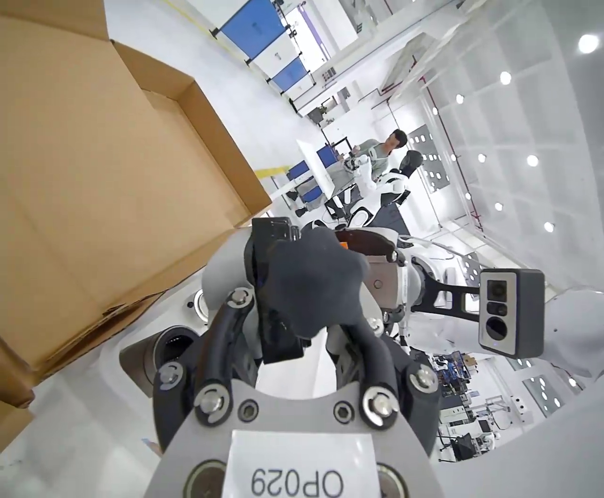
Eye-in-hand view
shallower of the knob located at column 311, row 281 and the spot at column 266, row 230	knob located at column 311, row 281
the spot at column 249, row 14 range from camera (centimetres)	349.4
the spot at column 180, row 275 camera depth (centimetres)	19.4
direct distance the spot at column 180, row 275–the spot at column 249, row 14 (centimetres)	520.2
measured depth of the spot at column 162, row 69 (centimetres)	39.1
